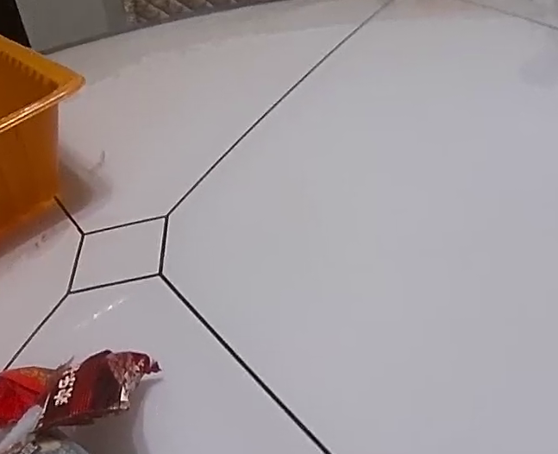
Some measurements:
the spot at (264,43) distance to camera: 50.2 centimetres
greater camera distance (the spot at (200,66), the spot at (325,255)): the spot at (200,66)
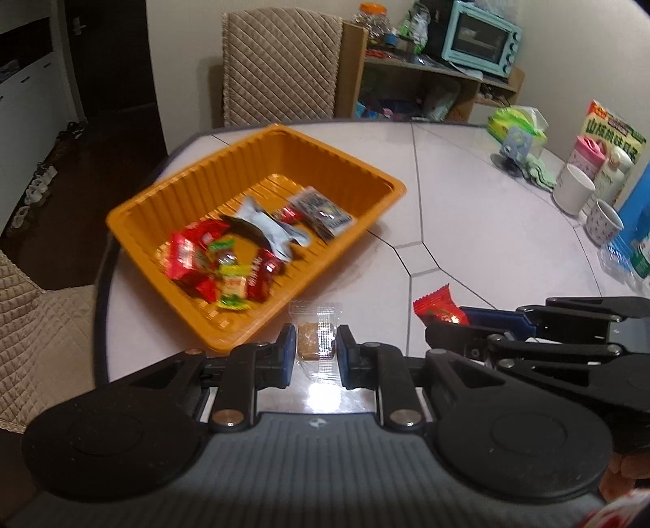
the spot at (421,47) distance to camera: 105.5 centimetres
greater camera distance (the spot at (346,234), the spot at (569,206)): the spot at (569,206)
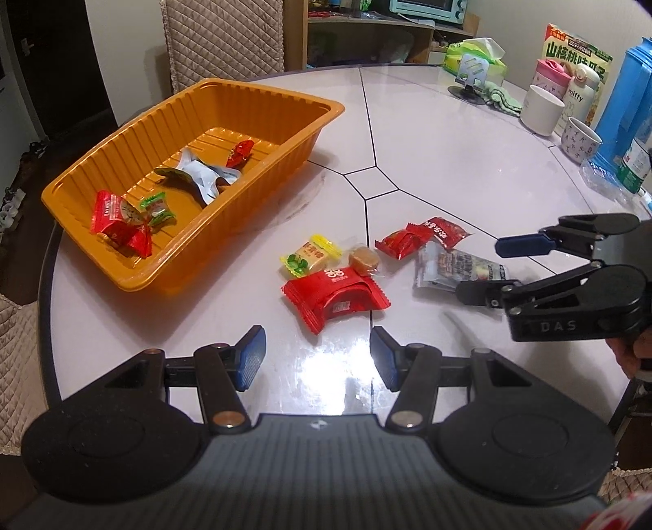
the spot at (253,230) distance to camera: 27.5 centimetres
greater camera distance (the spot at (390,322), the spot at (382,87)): the spot at (382,87)
